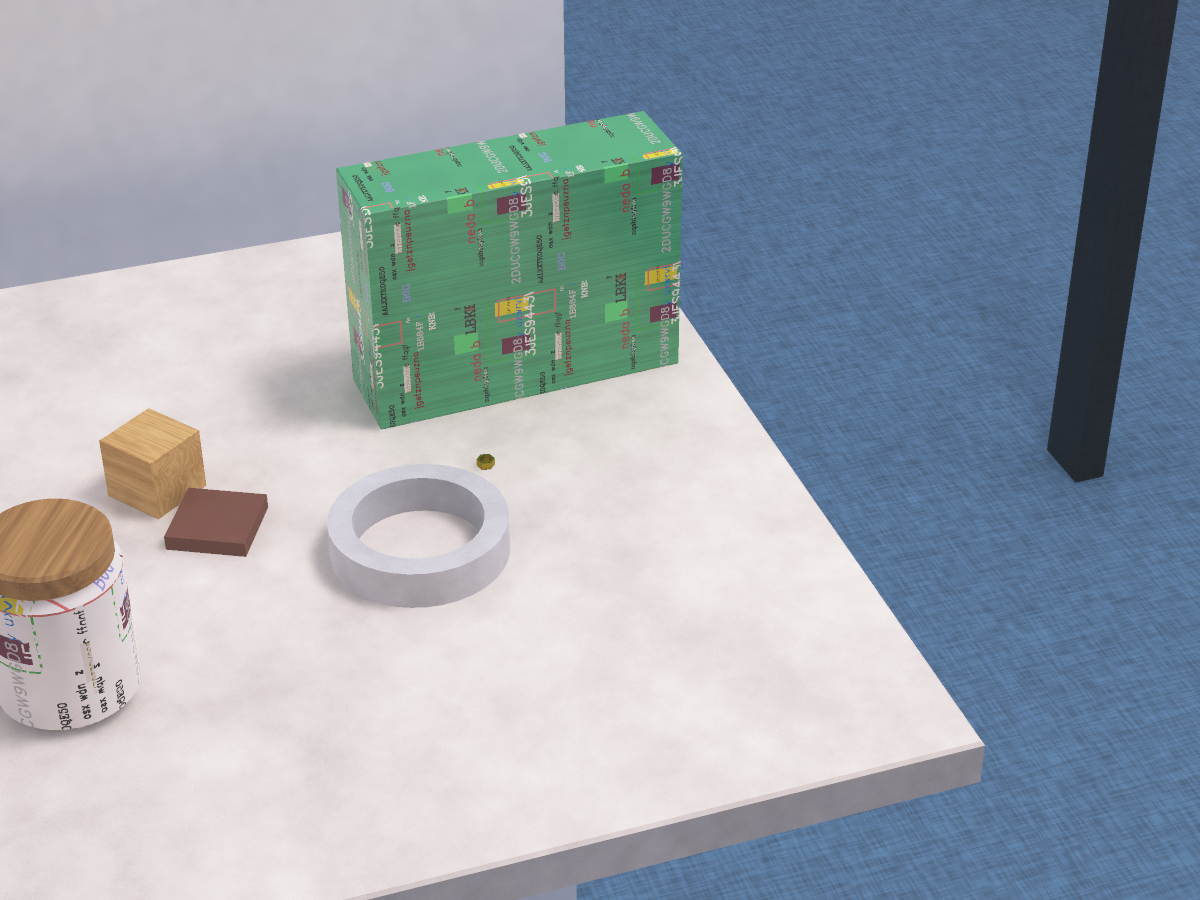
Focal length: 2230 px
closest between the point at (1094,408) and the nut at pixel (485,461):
the nut at pixel (485,461)
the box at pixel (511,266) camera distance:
1.36 m
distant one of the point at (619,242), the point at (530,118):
the point at (530,118)
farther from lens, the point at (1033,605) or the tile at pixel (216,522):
the point at (1033,605)
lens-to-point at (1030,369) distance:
3.11 m
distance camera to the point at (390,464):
1.36 m
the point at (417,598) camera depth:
1.25 m
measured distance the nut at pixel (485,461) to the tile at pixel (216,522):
0.17 m
